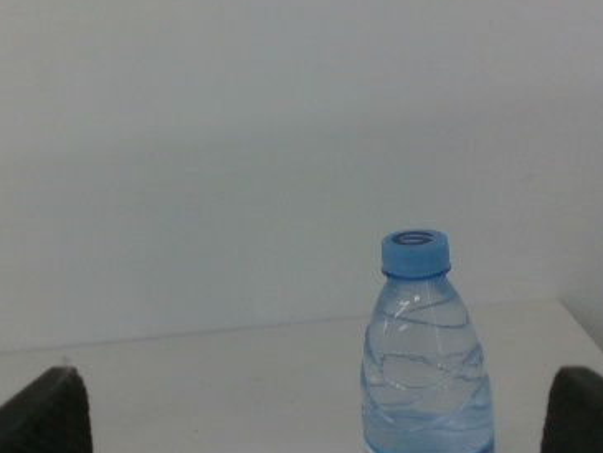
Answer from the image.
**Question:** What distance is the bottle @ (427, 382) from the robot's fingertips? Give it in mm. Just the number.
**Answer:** 245

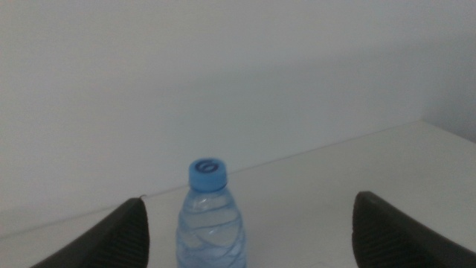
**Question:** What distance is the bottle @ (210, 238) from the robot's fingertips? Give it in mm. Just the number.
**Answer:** 175

